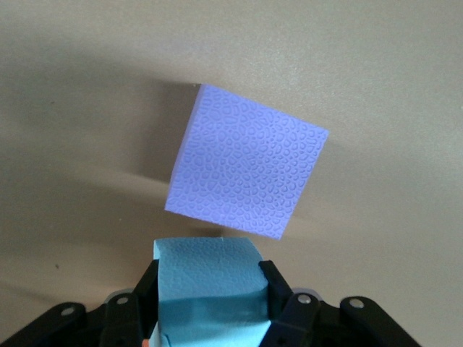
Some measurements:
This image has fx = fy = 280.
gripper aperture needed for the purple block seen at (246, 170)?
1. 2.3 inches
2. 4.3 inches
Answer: 1.
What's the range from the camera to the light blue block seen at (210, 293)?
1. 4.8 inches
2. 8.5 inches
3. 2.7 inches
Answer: 1.
